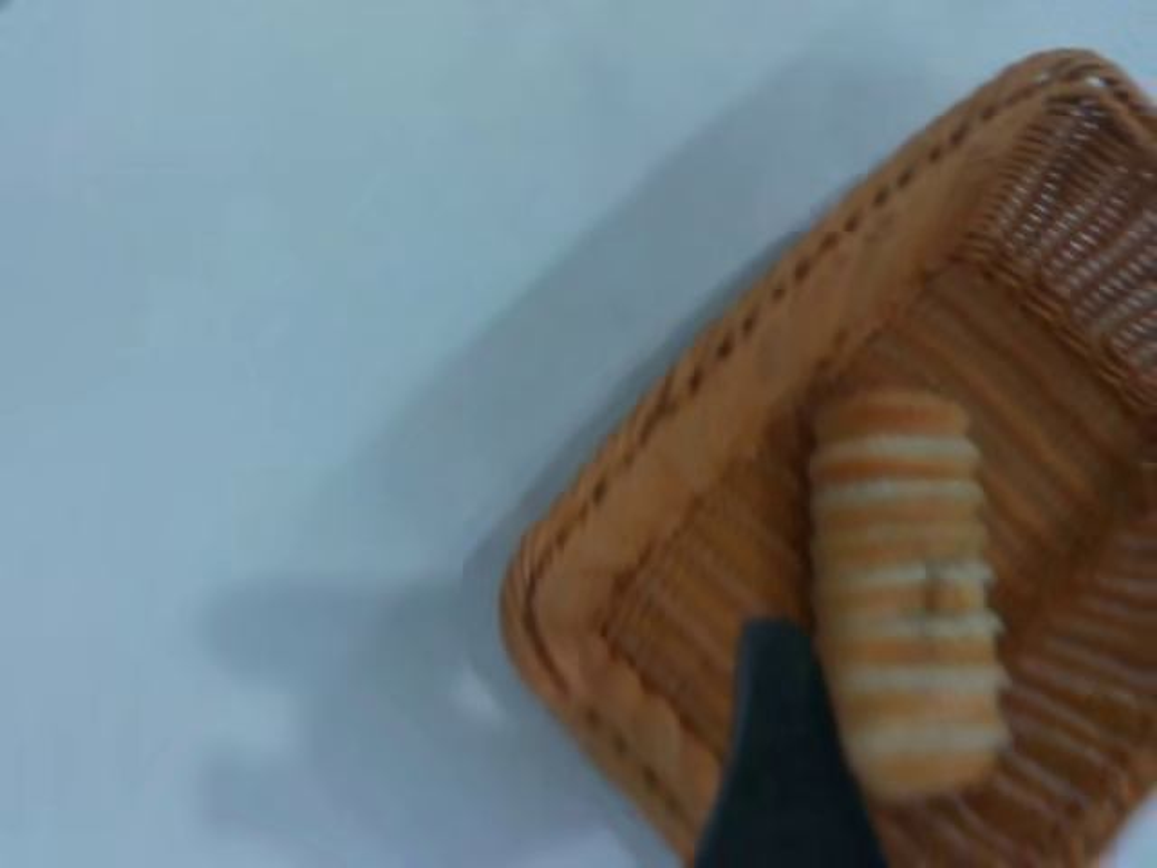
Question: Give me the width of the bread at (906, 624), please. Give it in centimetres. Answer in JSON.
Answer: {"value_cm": 6.0}

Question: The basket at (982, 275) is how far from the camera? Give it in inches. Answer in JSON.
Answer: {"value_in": 18.0}

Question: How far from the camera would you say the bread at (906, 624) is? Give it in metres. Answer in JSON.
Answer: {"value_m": 0.380}

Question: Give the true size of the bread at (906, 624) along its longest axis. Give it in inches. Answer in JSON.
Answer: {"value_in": 5.5}

